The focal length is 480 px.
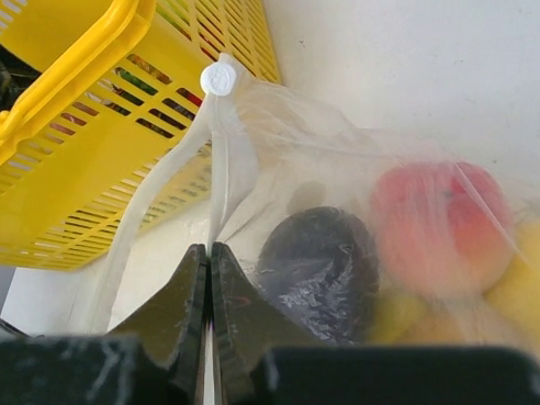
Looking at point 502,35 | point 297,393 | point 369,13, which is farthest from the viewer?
point 369,13

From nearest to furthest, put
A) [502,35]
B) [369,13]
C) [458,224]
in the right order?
[458,224] < [502,35] < [369,13]

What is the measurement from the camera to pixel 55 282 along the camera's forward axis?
65.0 cm

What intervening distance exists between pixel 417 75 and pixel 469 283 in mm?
196

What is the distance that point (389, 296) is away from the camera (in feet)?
0.96

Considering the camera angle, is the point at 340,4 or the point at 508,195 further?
the point at 340,4

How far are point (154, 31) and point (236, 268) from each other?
0.23m

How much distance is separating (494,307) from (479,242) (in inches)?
1.61

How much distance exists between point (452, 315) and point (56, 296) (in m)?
0.54

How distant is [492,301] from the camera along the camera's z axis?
12.06 inches

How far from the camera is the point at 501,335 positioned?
29.8 cm

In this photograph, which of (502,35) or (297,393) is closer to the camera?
(297,393)

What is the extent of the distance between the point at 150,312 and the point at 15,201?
0.41 metres

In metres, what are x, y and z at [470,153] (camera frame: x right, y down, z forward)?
(0.148, -0.038, 0.373)

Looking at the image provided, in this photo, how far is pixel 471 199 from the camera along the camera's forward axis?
0.31 metres

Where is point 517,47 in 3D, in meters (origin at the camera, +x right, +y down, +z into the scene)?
(0.185, -0.118, 0.377)

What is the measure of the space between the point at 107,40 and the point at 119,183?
20.5 centimetres

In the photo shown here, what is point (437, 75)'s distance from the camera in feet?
1.34

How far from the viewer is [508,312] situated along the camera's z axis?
302 millimetres

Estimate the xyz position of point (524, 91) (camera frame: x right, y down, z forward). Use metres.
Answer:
(0.182, -0.081, 0.364)

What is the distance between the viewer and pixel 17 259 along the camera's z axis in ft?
1.75

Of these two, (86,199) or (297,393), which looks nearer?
(297,393)

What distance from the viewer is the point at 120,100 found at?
34.3 cm
